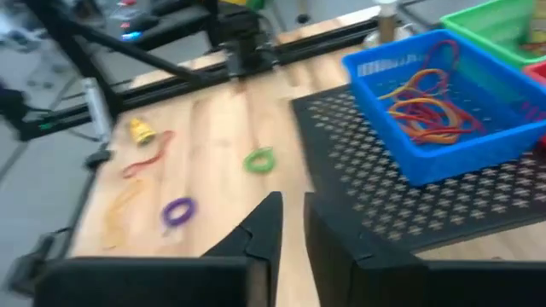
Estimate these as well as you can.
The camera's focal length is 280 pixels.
the red basket at (535, 71) offset from fingertips along pointing direction (inches) = 5.1
fingertip move to the green basket at (491, 24) (inches; use signs: + is right and down and forward) = 9.4, -3.4, 9.6
lateral correction for the red basket at (535, 71) = right
the red basket at (535, 71) vert. offset from the gripper axis, wrist cam (inches; use signs: + is down) = -1.7
